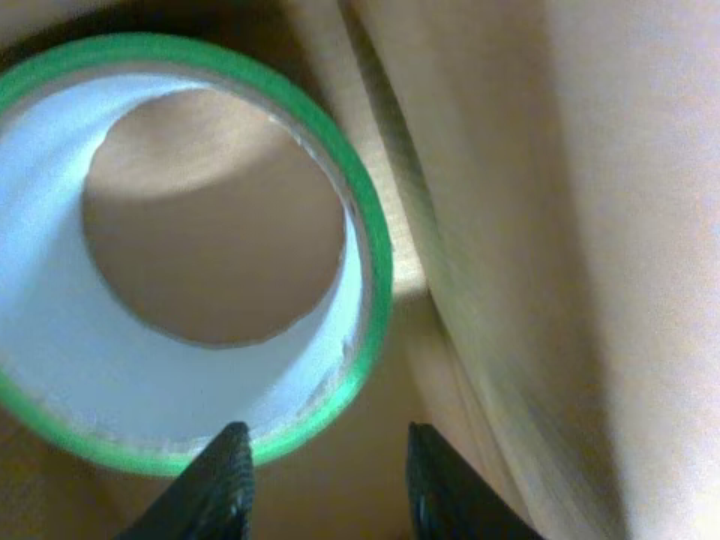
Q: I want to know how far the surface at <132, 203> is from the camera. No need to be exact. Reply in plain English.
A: In this image, the depth of the surface at <132, 203> is roughly 0.14m.
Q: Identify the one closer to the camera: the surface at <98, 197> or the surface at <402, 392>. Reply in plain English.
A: Weighing the surface at <98, 197> against the surface at <402, 392> for camera distance, the nearer is the surface at <98, 197>.
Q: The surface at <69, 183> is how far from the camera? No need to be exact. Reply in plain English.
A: From the lens, the surface at <69, 183> is about 0.13m away.
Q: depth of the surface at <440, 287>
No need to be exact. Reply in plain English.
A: The surface at <440, 287> has a depth from the camera of 0.14m.
